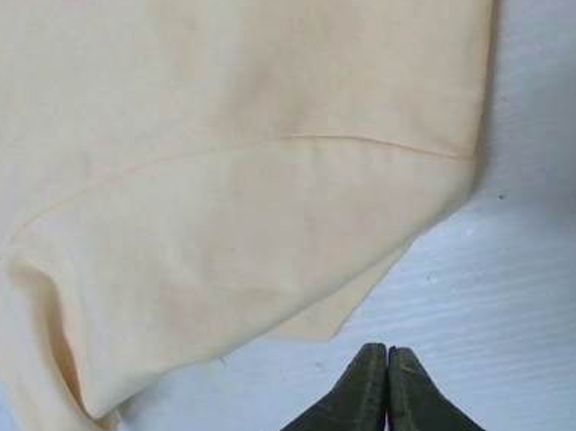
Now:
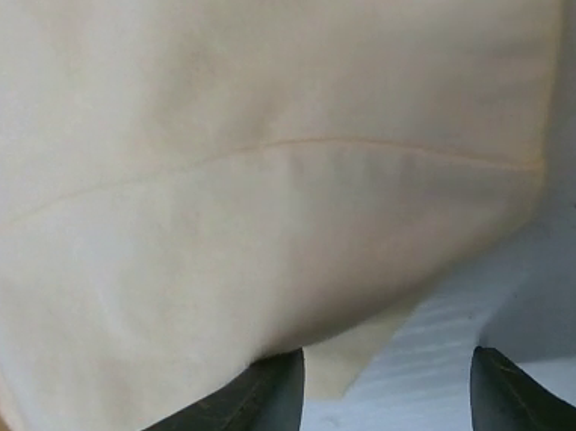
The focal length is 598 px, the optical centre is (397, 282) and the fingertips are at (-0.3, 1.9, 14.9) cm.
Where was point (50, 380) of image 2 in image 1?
[119, 295]
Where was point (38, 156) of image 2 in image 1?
[143, 132]
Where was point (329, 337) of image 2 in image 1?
[329, 290]
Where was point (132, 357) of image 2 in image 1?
[180, 282]
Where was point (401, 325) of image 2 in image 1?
[378, 283]
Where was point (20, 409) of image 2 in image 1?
[88, 320]
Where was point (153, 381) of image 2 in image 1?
[194, 301]
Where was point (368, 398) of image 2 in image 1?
[346, 346]
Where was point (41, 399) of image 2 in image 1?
[110, 310]
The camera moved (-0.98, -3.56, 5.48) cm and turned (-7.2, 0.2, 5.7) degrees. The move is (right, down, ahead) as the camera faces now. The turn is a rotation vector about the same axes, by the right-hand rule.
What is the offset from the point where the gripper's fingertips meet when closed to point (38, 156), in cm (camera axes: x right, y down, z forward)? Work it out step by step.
In image 1: (143, 132)
Lens distortion: small
With the camera's turn undone = (143, 132) rotated by (7.2, -0.2, -5.7) degrees = (113, 77)
Shift in y = 77 - 156 = -79 px
Pixels from centre = 77 - 282 = -205 px
Depth = (focal length × move down - pixels from centre × move ahead) / shift = (598 × (-3.56) - (-205) × 5.48) / (-79) = (-2128.88 - (-1123.4)) / (-79) = -1005.48 / (-79) = 12.7 cm
Right of the camera = (x - centre x) × depth / focal length = (38 - 397) × 12.7 / 598 = -7.6 cm
Down from the camera = (y - centre y) × depth / focal length = (156 - 282) × 12.7 / 598 = -2.7 cm
Offset = (right, down, depth) - fingertips = (-7.6, -2.7, 12.7) - (-0.3, 1.9, 14.9) = (-7.3, -4.6, -2.2) cm
Between the fingers? no
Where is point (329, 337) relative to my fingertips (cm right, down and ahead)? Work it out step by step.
In image 1: (329, 290)
Lens distortion: small
With the camera's turn undone = (329, 290) rotated by (7.2, -0.2, -5.7) degrees = (324, 222)
Shift in y = 222 - 337 = -115 px
Pixels from centre = 222 - 282 = -60 px
Depth = (focal length × move down - pixels from centre × move ahead) / shift = (598 × (-3.56) - (-60) × 5.48) / (-115) = (-2128.88 - (-328.8)) / (-115) = -1800.08 / (-115) = 15.7 cm
Right of the camera = (x - centre x) × depth / focal length = (329 - 397) × 15.7 / 598 = -1.8 cm
Down from the camera = (y - centre y) × depth / focal length = (337 - 282) × 15.7 / 598 = 1.4 cm
Offset = (right, down, depth) - fingertips = (-1.8, 1.4, 15.7) - (-0.3, 1.9, 14.9) = (-1.5, -0.5, 0.8) cm
Between the fingers? maybe
